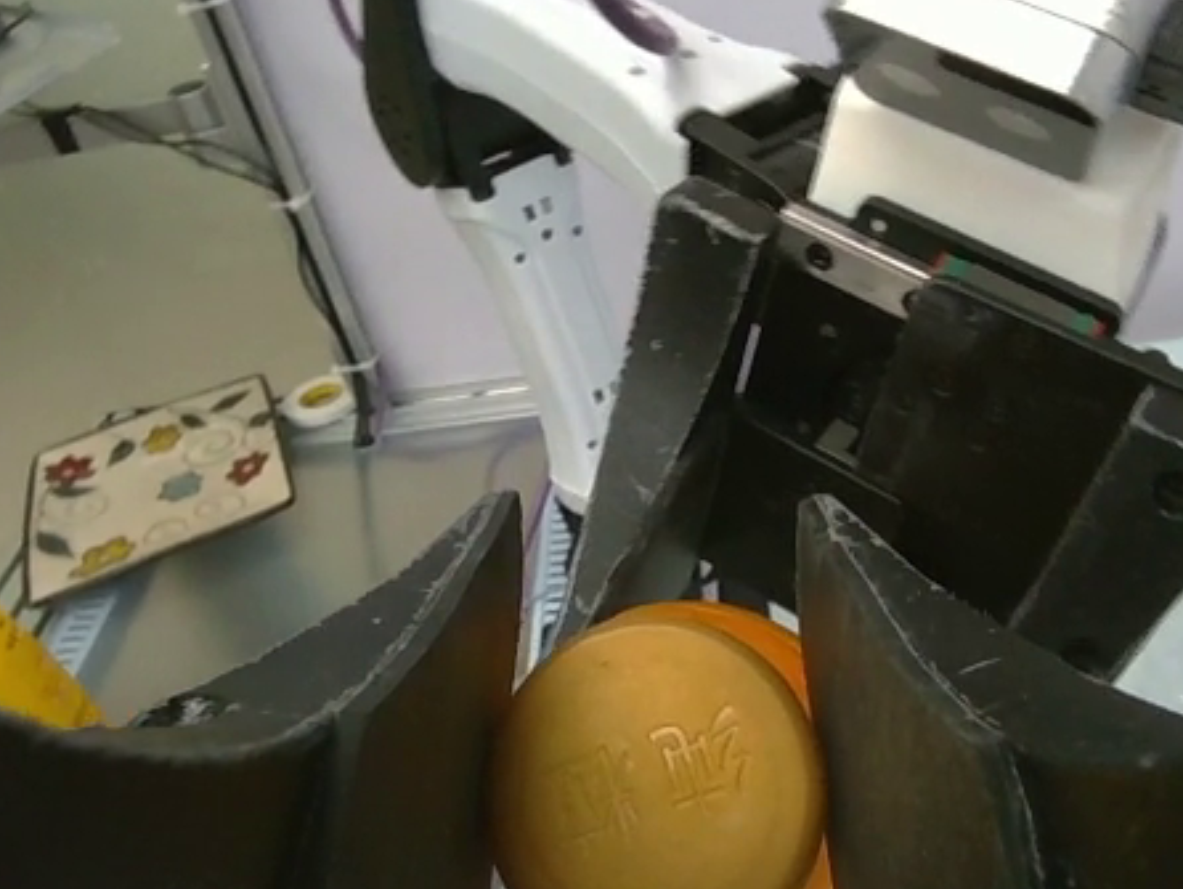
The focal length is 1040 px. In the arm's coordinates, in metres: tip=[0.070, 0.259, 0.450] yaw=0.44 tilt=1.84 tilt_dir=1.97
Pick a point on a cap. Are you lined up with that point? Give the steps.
Cap: pixel (653, 757)
Where the gripper would land if lowered vertically: below the image
Gap right in the image ≈ 0.000 m
Gap up in the image ≈ -0.044 m (measured in the arm's xy plane; from this camera angle, the point appears above the landing spot)
Image right, in the arm's axes = (cos(yaw), sin(yaw)) = (cos(0.44), sin(0.44)) = (0.905, 0.426)
Image up, in the arm's axes = (-sin(yaw), cos(yaw)) = (-0.426, 0.905)
Move = gap right × image right + gap up × image up = 0.000 × (0.905, 0.426) + (-0.044) × (-0.426, 0.905) = (0.019, -0.040) m
Target = tip + move = (0.070, 0.259) + (0.019, -0.040) = (0.089, 0.219) m
Distance to move = √(0.019² + (-0.040)²) = 0.044 m
Lined up (within 0.02 m)? 0.044 ≥ 0.02, so no
